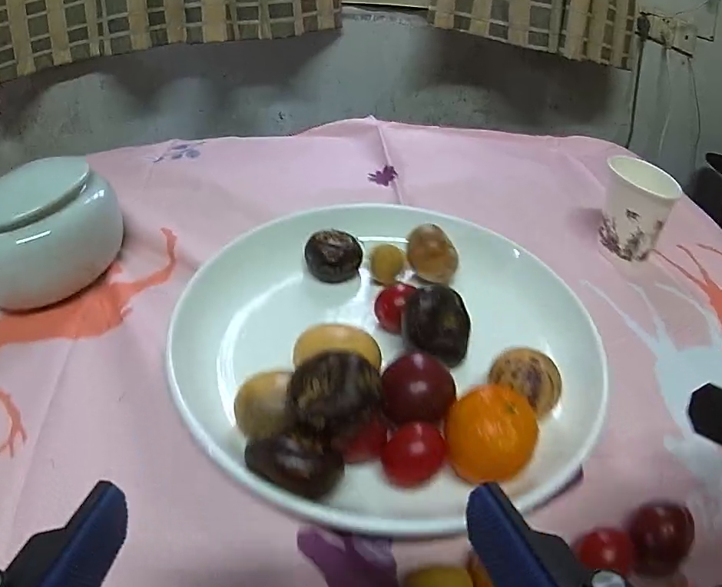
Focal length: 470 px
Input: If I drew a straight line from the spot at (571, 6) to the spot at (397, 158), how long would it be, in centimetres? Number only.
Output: 57.5
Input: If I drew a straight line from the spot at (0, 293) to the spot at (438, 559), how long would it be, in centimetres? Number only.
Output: 34.1
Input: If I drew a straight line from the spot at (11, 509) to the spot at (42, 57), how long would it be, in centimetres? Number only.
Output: 92.3
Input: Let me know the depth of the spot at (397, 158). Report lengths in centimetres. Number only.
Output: 48.1
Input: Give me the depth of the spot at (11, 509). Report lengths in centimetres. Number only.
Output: 17.6
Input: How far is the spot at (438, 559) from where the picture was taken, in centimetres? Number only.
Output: 18.8
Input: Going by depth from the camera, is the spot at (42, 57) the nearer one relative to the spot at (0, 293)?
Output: Nope.
